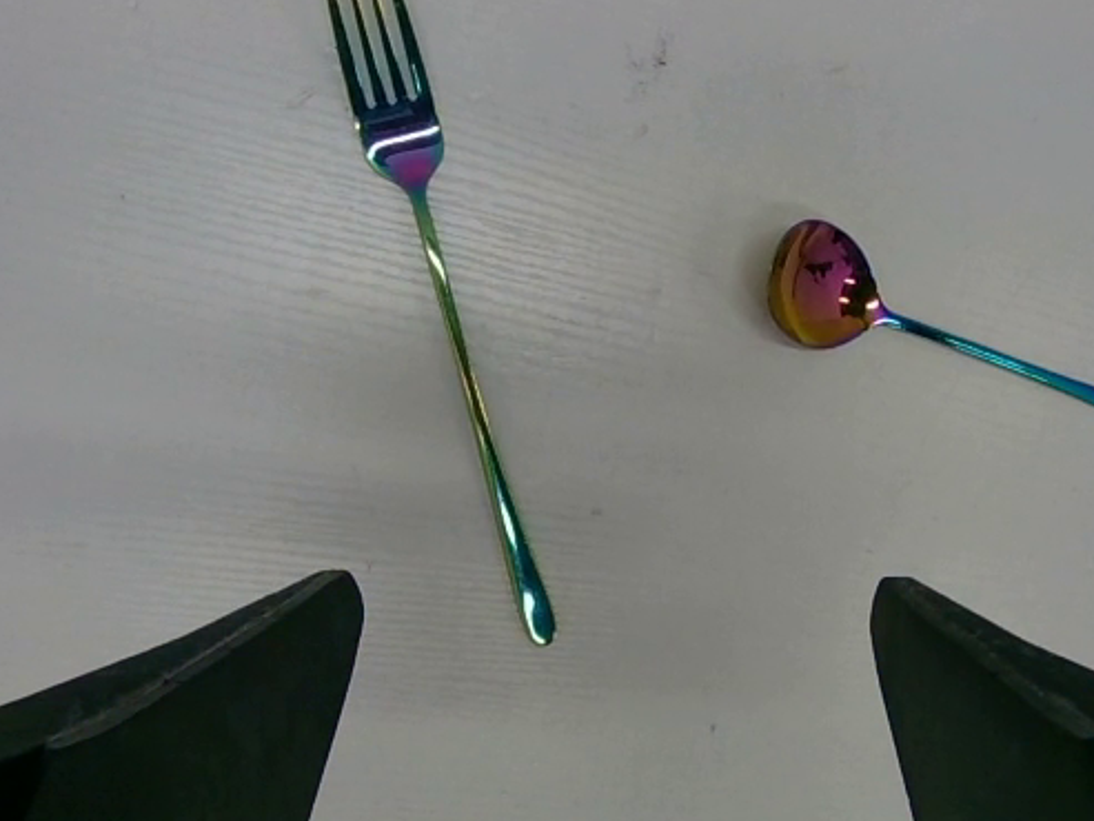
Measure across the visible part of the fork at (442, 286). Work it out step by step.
Physical size ≈ 20.0 cm
Edge pixels: (368, 15), (540, 644)
Size in pixels = sqrt((540 - 368)^2 + (644 - 15)^2) = 652 px
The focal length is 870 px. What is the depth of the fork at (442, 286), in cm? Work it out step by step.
Depth = focal length * physical size / size in pixels = 870 * 20.0 / 652 = 26.7 cm
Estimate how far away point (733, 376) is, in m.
0.29
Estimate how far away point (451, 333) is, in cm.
26.8
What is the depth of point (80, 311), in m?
0.25
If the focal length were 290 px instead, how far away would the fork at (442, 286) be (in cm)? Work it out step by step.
Depth = focal length * physical size / size in pixels = 290 * 20.0 / 652 = 8.9 cm
